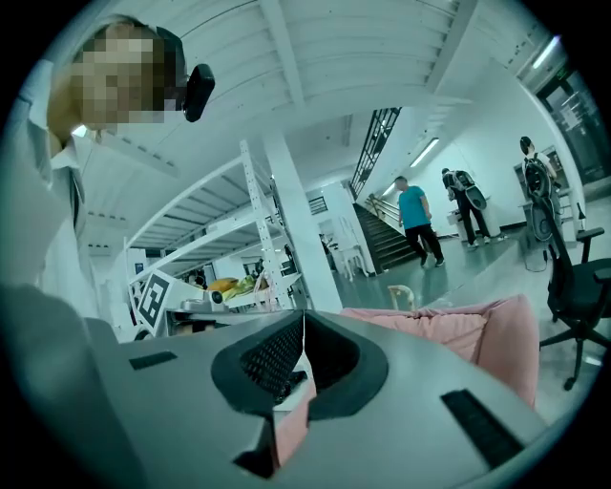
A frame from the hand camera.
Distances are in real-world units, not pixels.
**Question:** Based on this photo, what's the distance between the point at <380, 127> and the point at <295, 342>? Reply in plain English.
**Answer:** My estimate is 172.7 inches.

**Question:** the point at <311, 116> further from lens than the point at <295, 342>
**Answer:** Yep

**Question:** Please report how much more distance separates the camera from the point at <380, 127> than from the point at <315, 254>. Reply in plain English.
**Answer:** That's about 65.0 inches.

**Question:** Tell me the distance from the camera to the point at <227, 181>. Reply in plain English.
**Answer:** Somewhere near 38.1 inches.

